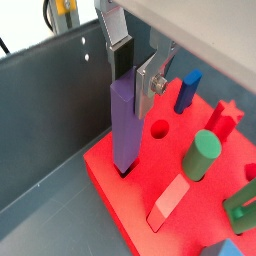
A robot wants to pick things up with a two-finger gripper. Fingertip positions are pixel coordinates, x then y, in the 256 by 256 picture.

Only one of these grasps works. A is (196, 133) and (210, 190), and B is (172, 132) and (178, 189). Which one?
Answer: A

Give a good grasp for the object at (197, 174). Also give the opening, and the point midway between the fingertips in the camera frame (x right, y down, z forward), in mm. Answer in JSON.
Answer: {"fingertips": [[181, 142], [215, 177]], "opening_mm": 55, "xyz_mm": [102, 33, 219]}

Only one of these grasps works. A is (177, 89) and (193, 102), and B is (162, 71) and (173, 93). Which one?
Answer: A

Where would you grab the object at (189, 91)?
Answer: [[177, 87], [194, 103]]

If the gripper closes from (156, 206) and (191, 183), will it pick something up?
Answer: No

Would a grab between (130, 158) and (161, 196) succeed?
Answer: No

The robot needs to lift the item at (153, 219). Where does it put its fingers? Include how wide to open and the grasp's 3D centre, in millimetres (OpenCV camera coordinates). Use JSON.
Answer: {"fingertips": [[153, 190], [178, 223]], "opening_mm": 39, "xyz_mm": [48, 70, 185]}

